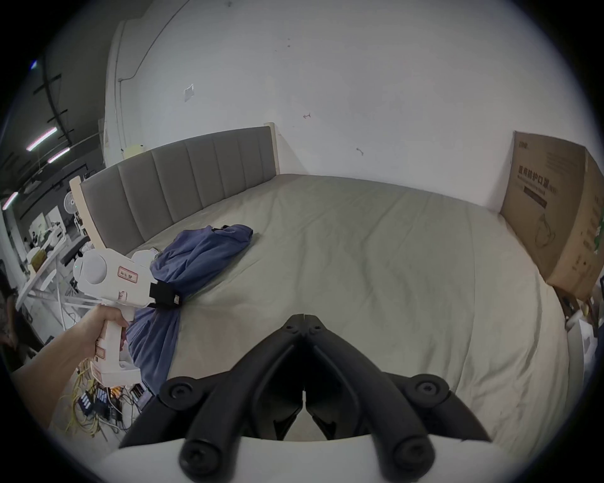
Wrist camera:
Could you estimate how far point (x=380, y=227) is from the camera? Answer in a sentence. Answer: Seen from the camera, point (x=380, y=227) lies at a depth of 512 mm.
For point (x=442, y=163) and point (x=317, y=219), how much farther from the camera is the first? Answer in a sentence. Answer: Depth-wise, point (x=442, y=163) exceeds point (x=317, y=219) by 130 mm.
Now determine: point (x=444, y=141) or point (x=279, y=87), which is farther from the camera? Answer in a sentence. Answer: Between point (x=444, y=141) and point (x=279, y=87), the greater distance from the camera belongs to point (x=279, y=87).
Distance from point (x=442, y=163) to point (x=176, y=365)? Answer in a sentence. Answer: The Euclidean distance from point (x=176, y=365) to point (x=442, y=163) measures 1256 mm.
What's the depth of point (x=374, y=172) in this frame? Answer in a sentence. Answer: Looking through the camera, point (x=374, y=172) is about 947 mm away.
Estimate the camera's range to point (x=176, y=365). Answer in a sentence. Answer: In camera coordinates, point (x=176, y=365) has a depth of 201 mm.
